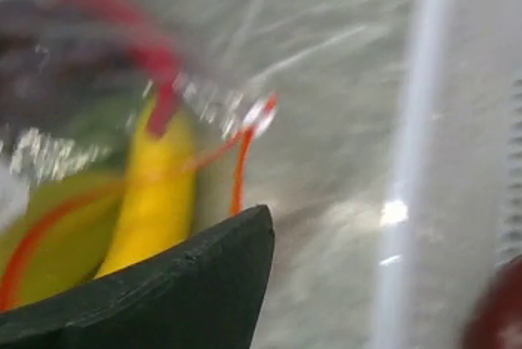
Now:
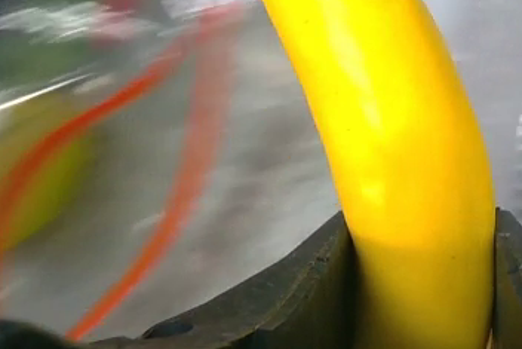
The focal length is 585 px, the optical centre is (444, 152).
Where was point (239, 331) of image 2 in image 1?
on the gripper
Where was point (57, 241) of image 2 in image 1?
hidden
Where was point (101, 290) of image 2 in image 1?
out of view
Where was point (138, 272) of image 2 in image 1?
out of view
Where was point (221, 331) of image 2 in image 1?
on the gripper
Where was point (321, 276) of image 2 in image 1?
on the gripper
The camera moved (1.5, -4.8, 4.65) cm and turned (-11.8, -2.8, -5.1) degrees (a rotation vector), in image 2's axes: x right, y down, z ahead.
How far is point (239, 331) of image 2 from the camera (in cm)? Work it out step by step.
Match in image 1: it moves with the camera, so can't triangulate
Depth ≈ 7.3 cm
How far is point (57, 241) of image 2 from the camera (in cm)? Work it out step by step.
Match in image 1: hidden, so can't triangulate
Depth ≈ 32.9 cm
